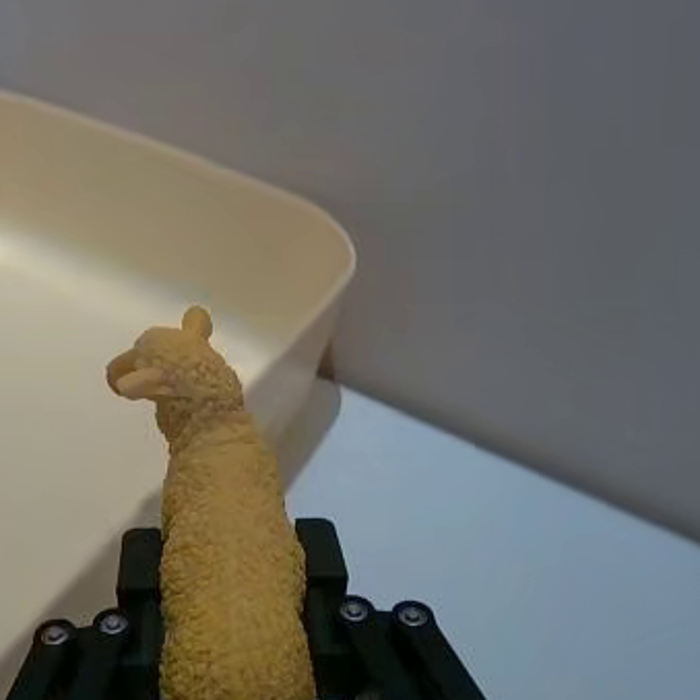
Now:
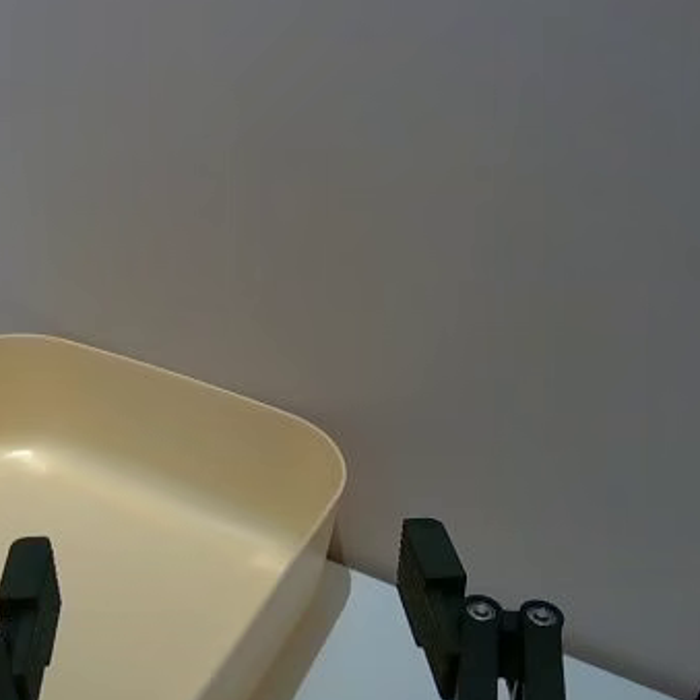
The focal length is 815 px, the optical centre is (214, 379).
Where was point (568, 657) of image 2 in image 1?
[581, 495]
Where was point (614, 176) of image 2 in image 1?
out of view
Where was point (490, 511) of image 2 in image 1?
[515, 321]
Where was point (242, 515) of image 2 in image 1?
[221, 318]
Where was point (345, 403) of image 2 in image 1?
[358, 183]
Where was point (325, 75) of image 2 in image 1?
out of view
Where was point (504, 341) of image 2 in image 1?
[568, 102]
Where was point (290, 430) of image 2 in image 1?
[288, 213]
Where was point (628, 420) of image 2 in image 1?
out of view
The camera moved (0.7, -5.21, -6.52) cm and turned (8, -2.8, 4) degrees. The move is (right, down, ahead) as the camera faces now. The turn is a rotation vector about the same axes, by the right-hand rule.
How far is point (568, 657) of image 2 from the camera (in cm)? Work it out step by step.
In image 1: (581, 495)
Lens distortion: small
Without the rotation = (581, 495) rotated by (-8, 2.8, -4) degrees = (653, 589)
Parallax in x = 653 - 568 = 85 px
Pixels from centre = 653 - 214 = 439 px
Depth = (focal length × move right - pixels from centre × move ahead) / parallax = (815 × 0.7 - 439 × (-6.52)) / 85 = (570.5 - (-2862.28)) / 85 = 3432.78 / 85 = 40.4 cm
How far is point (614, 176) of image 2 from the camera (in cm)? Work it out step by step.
In image 1: out of view, so can't triangulate
Depth by eye ≈ 31.6 cm
